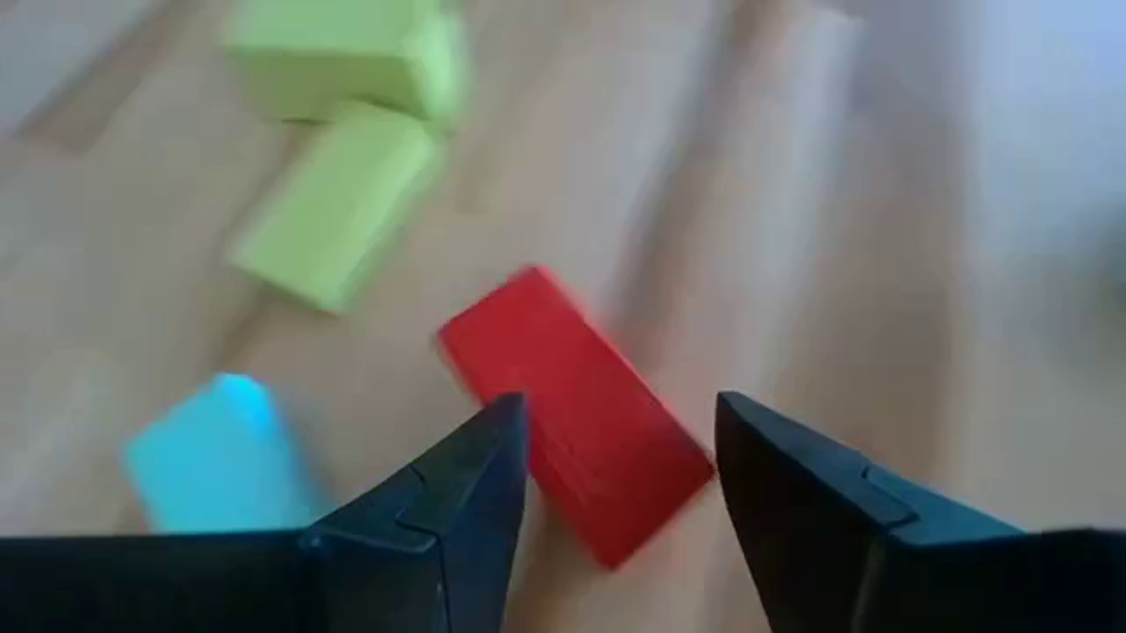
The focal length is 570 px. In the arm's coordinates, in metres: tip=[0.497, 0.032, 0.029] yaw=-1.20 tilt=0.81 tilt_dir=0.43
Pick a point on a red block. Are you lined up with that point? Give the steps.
Red block: pixel (620, 465)
Where the gripper would land if lowered vertically: (628, 420)
Offset right in the image ≈ -0.002 m
Offset up in the image ≈ -0.008 m
Image right, in the arm's axes = (cos(yaw), sin(yaw)) = (cos(-1.20), sin(-1.20)) = (0.362, -0.932)
Image up, in the arm's axes = (-sin(yaw), cos(yaw)) = (0.932, 0.362)
Move = offset right · image right + offset up · image up = -0.002 · (0.362, -0.932) + (-0.008) · (0.932, 0.362) = (-0.008, -0.001) m
Goal = tip + move = (0.497, 0.032) + (-0.008, -0.001) = (0.489, 0.031) m
Length of the move = √((-0.008)² + (-0.001)²) = 0.008 m
Lined up (within 0.02 m)? 0.008 < 0.02, so yes
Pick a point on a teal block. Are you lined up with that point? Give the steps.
Teal block: pixel (217, 472)
Where the gripper would land if lowered vertically: (628, 420)
Offset right in the image ≈ -0.090 m
Offset up in the image ≈ -0.008 m
Image right, in the arm's axes = (cos(yaw), sin(yaw)) = (cos(-1.20), sin(-1.20)) = (0.362, -0.932)
Image up, in the arm's axes = (-sin(yaw), cos(yaw)) = (0.932, 0.362)
Move = offset right · image right + offset up · image up = -0.090 · (0.362, -0.932) + (-0.008) · (0.932, 0.362) = (-0.040, 0.081) m
Goal = tip + move = (0.497, 0.032) + (-0.040, 0.081) = (0.457, 0.113) m
Length of the move = √((-0.040)² + 0.081²) = 0.090 m
Lined up (within 0.02 m)? 0.090 ≥ 0.02, so no
